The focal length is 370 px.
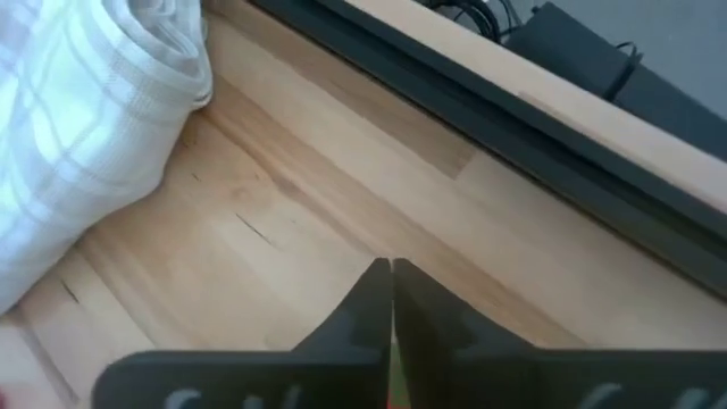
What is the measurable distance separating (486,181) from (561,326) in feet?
0.205

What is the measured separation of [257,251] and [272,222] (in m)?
0.017

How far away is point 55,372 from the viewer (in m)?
0.219

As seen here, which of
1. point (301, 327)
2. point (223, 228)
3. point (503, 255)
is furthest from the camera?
point (223, 228)

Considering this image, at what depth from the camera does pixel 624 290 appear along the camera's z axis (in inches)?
5.23

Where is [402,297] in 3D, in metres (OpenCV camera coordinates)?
(0.010, 0.021, 0.086)

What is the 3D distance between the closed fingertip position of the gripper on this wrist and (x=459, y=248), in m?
0.054

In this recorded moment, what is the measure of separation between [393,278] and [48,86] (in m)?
0.178

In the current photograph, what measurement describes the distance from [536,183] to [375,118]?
0.076m

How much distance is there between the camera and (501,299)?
0.478 ft

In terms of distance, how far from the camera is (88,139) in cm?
15.4

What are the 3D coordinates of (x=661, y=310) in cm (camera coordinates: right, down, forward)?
(10.7, 3.7, 12.9)

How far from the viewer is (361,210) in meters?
0.169

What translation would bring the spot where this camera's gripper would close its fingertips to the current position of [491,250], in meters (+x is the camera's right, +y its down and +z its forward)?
(0.043, 0.000, 0.040)

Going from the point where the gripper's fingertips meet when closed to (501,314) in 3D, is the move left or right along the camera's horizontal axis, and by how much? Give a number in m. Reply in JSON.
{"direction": "right", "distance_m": 0.045}

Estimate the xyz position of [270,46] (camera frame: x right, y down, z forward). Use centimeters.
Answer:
(-4.8, -8.6, 19.6)

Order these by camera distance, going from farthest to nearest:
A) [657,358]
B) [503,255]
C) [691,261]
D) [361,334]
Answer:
[503,255] → [691,261] → [361,334] → [657,358]

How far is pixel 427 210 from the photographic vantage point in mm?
159

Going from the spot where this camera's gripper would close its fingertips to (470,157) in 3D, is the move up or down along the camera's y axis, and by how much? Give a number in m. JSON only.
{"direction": "up", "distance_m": 0.039}

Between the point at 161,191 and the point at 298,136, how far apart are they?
0.294 feet

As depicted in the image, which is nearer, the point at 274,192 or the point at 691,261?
the point at 691,261

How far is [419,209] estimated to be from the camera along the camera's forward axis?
0.527 feet

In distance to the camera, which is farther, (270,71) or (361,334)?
(270,71)

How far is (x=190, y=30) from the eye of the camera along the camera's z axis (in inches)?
7.21

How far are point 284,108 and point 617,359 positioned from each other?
17.9 centimetres

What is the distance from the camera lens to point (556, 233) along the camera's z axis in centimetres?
14.2

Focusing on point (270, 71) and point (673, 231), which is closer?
point (673, 231)
